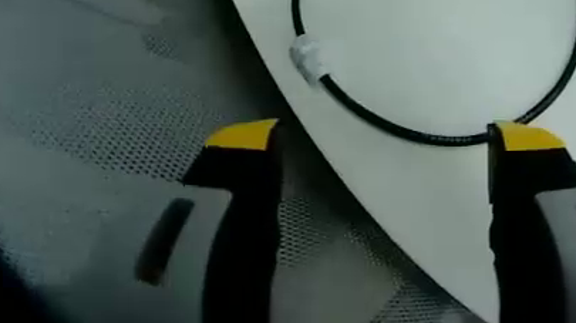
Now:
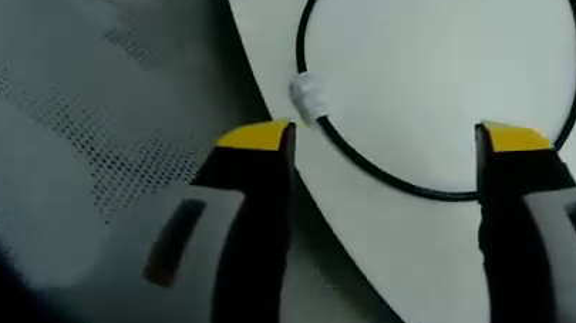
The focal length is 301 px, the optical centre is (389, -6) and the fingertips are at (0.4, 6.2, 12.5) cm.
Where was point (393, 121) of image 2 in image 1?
[393, 71]
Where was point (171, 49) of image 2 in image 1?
[177, 37]
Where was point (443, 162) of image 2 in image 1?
[448, 111]
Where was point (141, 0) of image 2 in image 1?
out of view
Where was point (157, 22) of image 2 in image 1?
[160, 15]
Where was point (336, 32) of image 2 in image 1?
out of view
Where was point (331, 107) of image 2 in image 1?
[332, 66]
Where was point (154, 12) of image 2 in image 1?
[157, 6]
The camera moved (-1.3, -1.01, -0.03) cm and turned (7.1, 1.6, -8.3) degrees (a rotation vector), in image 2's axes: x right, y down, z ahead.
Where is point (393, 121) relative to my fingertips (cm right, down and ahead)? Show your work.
In image 1: (393, 71)
Lens distortion: small
Corrected for the turn = (393, 71) rotated by (-7.1, -1.6, 8.3) degrees = (370, 111)
Shift in x = 370 - 393 = -23 px
Pixels from centre = 370 - 389 = -19 px
Depth = (focal length * move right - pixels from centre * move ahead) / shift = (301 * (-1.3) - (-19) * (-0.03)) / (-23) = (-391.3 - 0.57) / (-23) = -391.87 / (-23) = 17.0 cm
Right of the camera ≈ 0.2 cm
Down from the camera ≈ 7.7 cm
Offset = (right, down, depth) - fingertips = (0.2, 7.7, 17.0) - (0.4, 6.2, 12.5) = (-0.2, 1.5, 4.5) cm
Would closing now pinch that exact spot? no
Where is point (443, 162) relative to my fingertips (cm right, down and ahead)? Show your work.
In image 1: (448, 111)
Lens distortion: too large to triangulate
Depth by eye ≈ 15.8 cm
Right of the camera ≈ 3.2 cm
Down from the camera ≈ 10.1 cm
Offset = (right, down, depth) - fingertips = (3.2, 10.1, 15.8) - (0.4, 6.2, 12.5) = (2.8, 3.9, 3.3) cm
Would closing now pinch that exact spot? no
